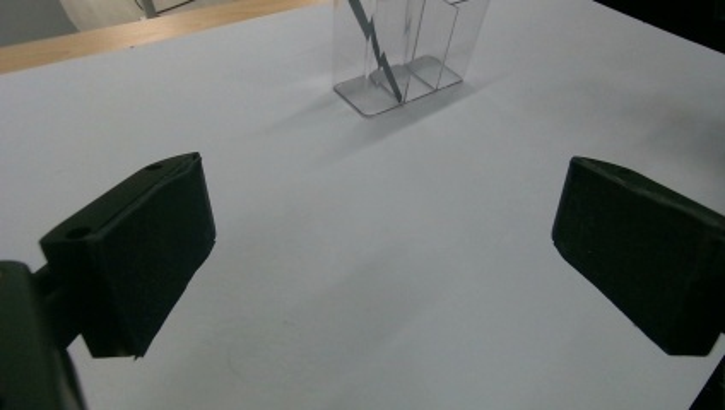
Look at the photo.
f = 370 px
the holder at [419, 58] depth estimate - 31.3 cm
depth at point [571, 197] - 8.6 cm
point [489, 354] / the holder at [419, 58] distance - 23.4 cm
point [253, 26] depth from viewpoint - 42.3 cm
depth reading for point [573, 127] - 34.5 cm
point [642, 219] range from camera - 6.9 cm
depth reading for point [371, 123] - 32.4 cm
